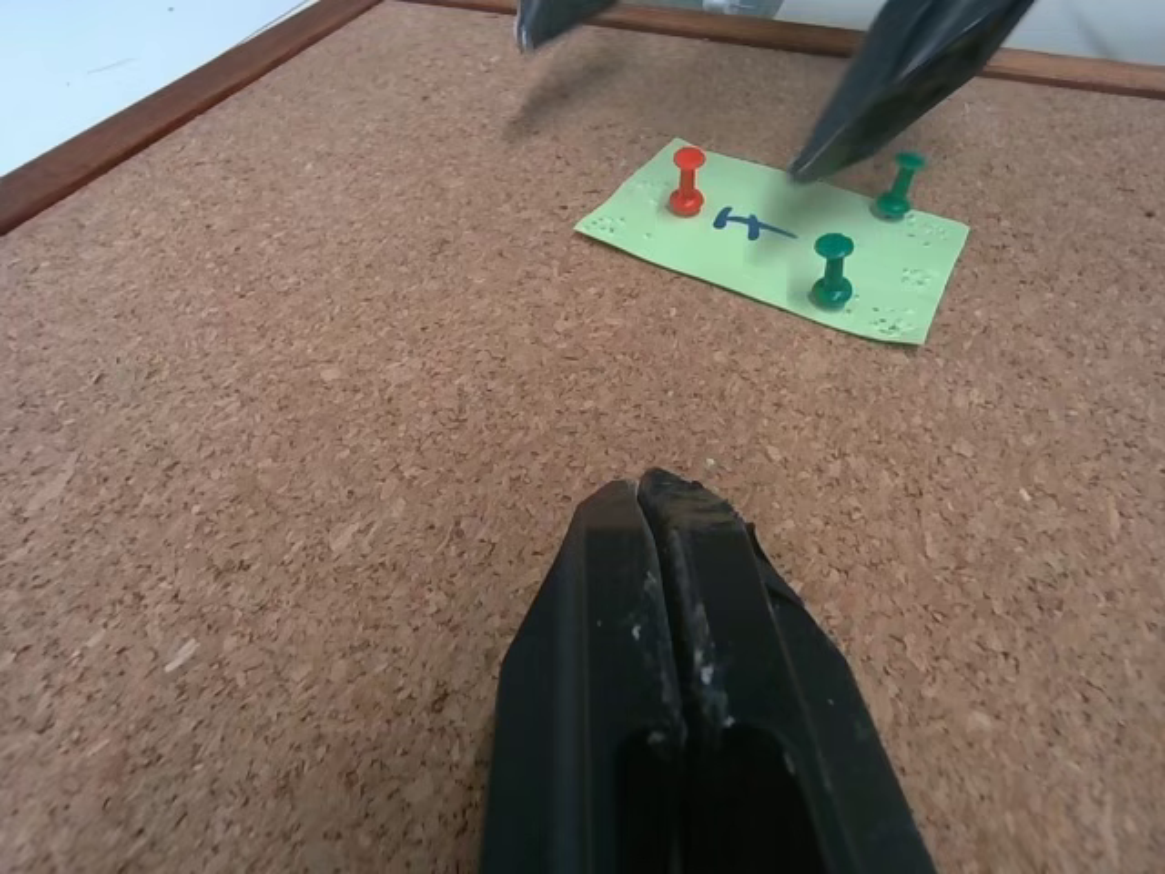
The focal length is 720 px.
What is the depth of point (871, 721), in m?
0.061
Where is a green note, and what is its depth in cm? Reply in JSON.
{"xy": [900, 264], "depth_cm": 14.8}
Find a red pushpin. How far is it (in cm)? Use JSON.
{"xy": [685, 201], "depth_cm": 16.0}
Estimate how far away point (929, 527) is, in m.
0.106
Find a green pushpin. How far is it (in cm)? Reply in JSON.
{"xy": [892, 204], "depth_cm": 15.9}
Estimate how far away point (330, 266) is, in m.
0.149
